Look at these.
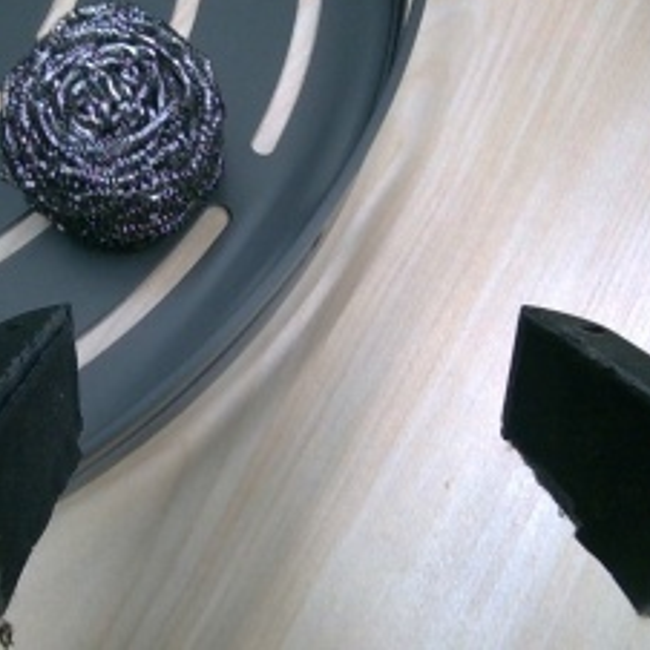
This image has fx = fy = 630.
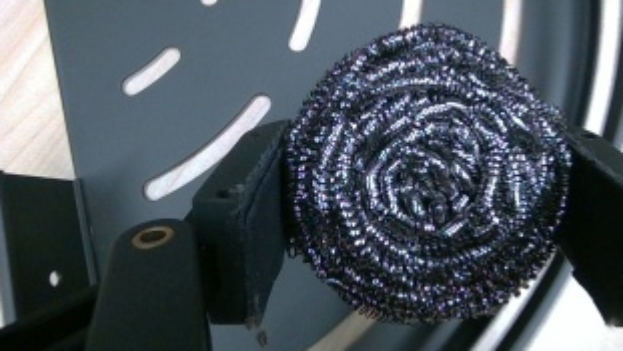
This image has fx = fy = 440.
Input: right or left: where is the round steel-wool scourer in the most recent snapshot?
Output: right
